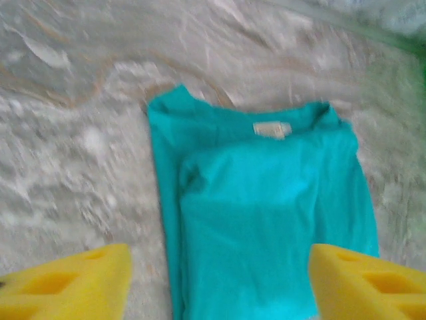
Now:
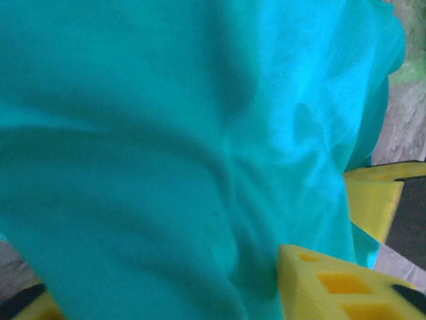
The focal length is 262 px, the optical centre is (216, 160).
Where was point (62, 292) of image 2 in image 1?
on the gripper
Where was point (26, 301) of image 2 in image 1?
on the gripper
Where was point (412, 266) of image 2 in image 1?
out of view
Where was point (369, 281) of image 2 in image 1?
on the gripper
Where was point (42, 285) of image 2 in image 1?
on the gripper
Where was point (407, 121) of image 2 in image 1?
out of view
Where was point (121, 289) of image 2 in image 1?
on the gripper
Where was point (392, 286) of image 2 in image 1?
on the gripper
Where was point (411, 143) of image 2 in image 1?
out of view
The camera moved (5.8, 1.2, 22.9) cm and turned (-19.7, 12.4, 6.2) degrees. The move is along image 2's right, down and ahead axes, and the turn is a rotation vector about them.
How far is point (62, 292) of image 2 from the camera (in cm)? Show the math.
Match in image 1: it moves with the camera, so can't triangulate
Depth ≈ 6.0 cm
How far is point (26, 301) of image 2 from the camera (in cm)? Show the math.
Match in image 1: it moves with the camera, so can't triangulate
Depth ≈ 5.8 cm
